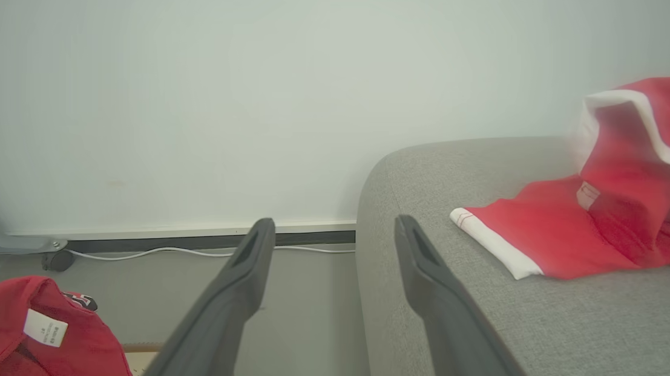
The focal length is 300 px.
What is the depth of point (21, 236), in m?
0.780
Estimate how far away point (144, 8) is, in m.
0.513
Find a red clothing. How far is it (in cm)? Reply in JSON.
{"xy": [624, 216], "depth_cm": 22.1}
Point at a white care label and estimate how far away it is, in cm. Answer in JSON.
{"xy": [43, 329], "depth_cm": 22.9}
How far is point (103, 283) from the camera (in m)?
0.730
